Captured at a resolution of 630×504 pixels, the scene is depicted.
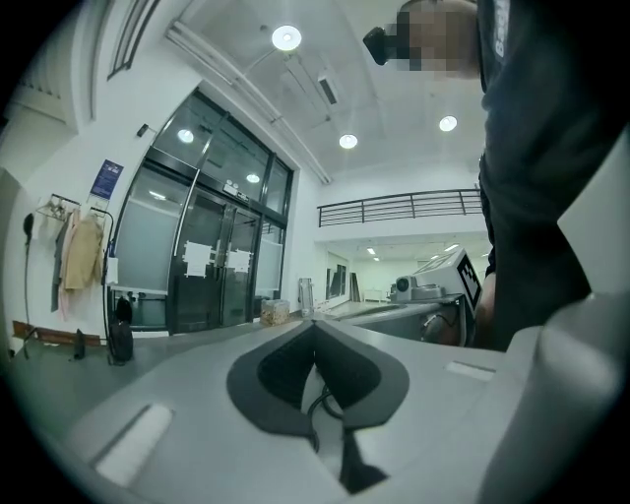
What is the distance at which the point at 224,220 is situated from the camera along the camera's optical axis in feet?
8.247

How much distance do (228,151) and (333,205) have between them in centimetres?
335.7

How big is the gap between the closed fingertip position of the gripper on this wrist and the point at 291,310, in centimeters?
404.2

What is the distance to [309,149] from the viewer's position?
4.070 meters

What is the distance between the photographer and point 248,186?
3040 millimetres

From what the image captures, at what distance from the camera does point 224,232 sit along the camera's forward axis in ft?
8.258

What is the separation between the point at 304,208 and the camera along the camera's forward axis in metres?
4.337

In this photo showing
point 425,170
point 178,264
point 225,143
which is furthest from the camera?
point 425,170

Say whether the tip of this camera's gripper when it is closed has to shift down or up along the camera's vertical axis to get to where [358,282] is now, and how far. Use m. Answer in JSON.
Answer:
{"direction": "down", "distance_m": 1.588}

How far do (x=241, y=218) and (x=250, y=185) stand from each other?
856 mm

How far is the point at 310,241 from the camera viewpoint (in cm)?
462.5

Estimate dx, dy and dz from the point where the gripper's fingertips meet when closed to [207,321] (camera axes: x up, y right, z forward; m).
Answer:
(-1.207, -1.887, 1.986)

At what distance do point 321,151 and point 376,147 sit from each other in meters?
1.676

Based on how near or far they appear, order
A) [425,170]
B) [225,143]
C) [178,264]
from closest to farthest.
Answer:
[178,264], [225,143], [425,170]

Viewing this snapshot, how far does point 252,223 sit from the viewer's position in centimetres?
310.0

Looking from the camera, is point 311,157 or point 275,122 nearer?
point 275,122

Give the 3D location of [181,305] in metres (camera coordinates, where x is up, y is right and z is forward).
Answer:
(-0.877, -2.065, 1.751)

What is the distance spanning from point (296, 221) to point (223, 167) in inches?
86.10

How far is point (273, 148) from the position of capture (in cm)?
338.1

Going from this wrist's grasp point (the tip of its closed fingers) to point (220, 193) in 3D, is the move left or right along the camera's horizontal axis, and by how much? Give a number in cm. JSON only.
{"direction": "left", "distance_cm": 175.0}

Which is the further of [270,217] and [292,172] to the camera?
[292,172]

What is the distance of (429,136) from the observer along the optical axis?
2902 millimetres

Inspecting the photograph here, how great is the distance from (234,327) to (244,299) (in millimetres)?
597

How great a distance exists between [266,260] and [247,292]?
0.885 meters

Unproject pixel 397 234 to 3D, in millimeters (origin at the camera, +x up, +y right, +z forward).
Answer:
(402, 2305, 3881)

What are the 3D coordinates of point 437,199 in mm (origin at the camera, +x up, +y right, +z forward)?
(1428, 3500, 3446)

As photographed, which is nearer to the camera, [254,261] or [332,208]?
[254,261]
